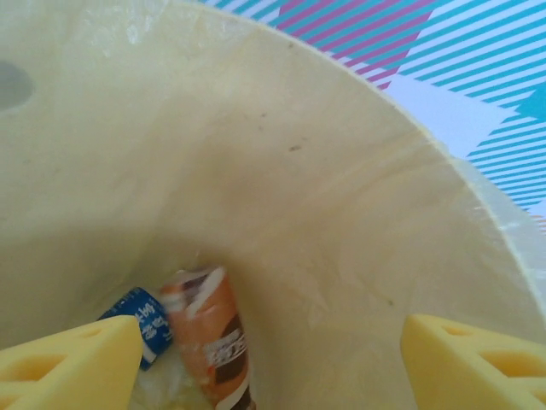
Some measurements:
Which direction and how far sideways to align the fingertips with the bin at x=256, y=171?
8mm to the left
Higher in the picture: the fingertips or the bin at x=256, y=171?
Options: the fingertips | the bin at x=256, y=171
the bin at x=256, y=171
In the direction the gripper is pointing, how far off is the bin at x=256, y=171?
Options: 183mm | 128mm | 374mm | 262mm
128mm
